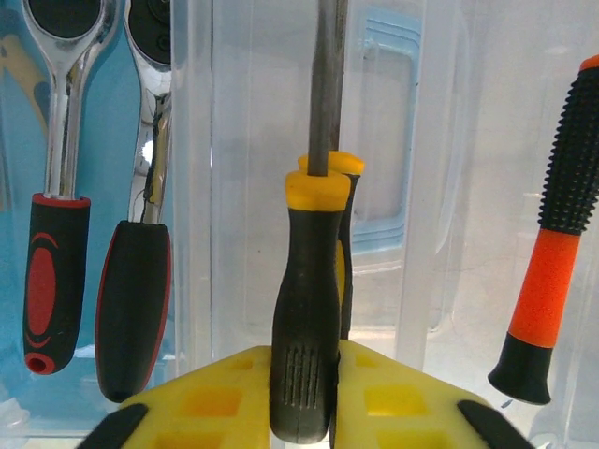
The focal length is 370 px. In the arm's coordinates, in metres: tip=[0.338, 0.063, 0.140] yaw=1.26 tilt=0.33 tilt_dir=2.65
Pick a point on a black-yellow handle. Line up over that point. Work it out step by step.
Black-yellow handle: at (304, 309)
Going straight down, the gripper lands at: (301, 364)
Offset right in the image: about 0.000 m
Offset up in the image: about 0.021 m
Image right, in the arm's axes = (cos(yaw), sin(yaw)) = (cos(1.26), sin(1.26)) = (0.306, 0.952)
Image up, in the arm's axes = (-sin(yaw), cos(yaw)) = (-0.952, 0.306)
Move = offset right * image right + offset up * image up = 0.000 * (0.306, 0.952) + 0.021 * (-0.952, 0.306) = (-0.020, 0.006) m
Target = tip + move = (0.338, 0.063) + (-0.020, 0.006) = (0.318, 0.069) m
Length of the move = sqrt((-0.020)^2 + 0.006^2) = 0.021 m
Lined up already (within 0.02 m)? 0.021 >= 0.02, so no
